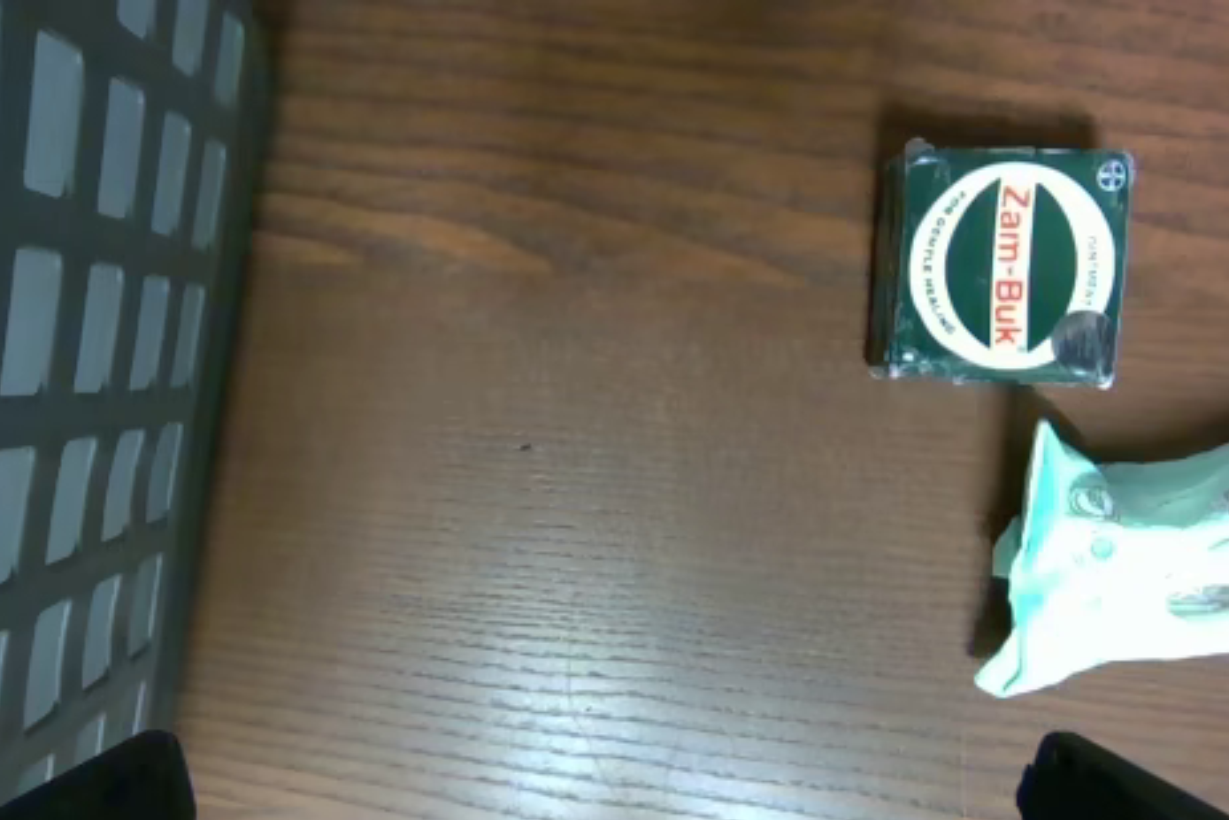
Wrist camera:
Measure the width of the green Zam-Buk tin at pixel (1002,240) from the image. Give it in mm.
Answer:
Around 64 mm across.
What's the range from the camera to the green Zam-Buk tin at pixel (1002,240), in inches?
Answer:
Its depth is about 9.2 in.
